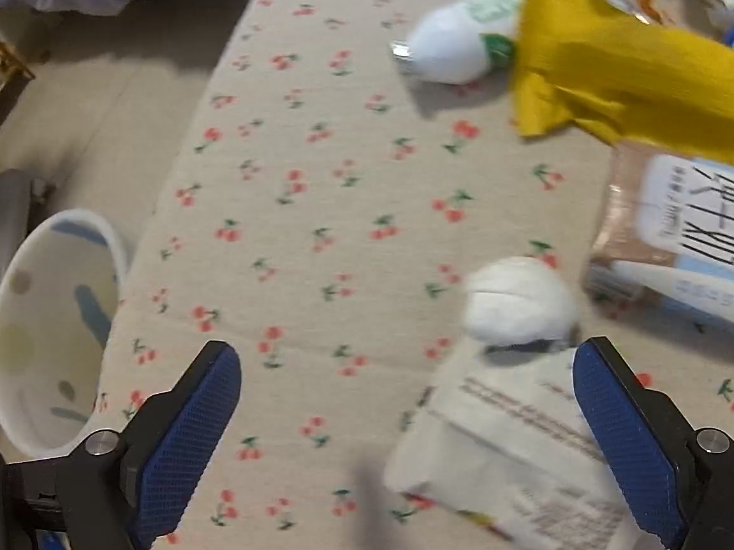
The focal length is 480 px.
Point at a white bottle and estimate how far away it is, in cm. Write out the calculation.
Location: (452, 50)
Edges: (397, 65), (518, 22)
Apparent size = √((518 - 397)² + (65 - 22)²) = 128 px
True size ≈ 5.8 cm
Distance = focal length × true size / apparent size = 480 × 5.8 / 128 = 21.8 cm
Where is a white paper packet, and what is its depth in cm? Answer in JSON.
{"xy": [509, 457], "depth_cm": 14.0}
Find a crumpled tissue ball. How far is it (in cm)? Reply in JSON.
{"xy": [516, 304], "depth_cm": 14.5}
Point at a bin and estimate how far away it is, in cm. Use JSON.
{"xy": [6, 292], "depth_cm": 28.5}
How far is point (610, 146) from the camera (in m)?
0.194
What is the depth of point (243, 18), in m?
0.313
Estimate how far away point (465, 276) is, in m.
0.188
